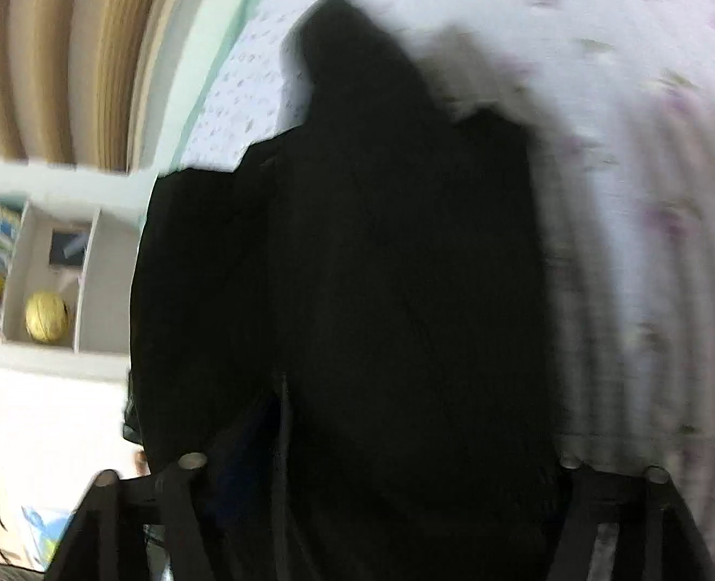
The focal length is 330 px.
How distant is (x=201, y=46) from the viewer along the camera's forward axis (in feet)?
1.633

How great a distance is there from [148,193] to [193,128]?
1.801 ft

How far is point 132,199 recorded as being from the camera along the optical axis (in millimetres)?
1016

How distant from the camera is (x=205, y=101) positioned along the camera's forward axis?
1.782 ft

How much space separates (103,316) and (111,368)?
25.5 centimetres

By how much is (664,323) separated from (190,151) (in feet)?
2.576

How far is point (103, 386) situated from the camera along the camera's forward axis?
94.3cm

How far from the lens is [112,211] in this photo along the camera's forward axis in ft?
3.474

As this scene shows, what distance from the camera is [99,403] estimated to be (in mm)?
913

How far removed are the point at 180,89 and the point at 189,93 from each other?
26mm

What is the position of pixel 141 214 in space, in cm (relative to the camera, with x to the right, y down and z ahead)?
(-88.3, -31.6, 113.4)

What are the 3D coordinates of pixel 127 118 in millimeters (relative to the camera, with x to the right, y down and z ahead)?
(-588, -440, 616)

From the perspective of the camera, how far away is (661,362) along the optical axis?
0.068 meters

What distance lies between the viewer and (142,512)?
6.5 centimetres

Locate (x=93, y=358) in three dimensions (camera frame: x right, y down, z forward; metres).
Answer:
(-0.995, 0.236, 0.945)

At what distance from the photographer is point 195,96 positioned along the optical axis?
0.635 metres
